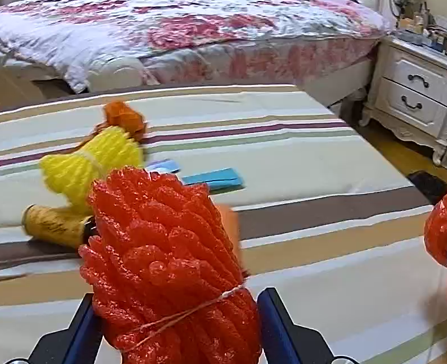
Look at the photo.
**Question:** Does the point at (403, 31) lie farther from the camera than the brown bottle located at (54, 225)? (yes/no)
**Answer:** Yes

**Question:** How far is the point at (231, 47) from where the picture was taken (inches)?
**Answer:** Approx. 31.3 inches

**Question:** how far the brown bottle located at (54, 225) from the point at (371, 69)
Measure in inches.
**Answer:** Approx. 75.6 inches

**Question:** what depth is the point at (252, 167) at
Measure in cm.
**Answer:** Approx. 31.1 centimeters

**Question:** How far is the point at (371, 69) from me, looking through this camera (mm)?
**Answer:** Approx. 1745 millimeters

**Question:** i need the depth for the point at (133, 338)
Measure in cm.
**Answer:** Approx. 8.7 centimeters

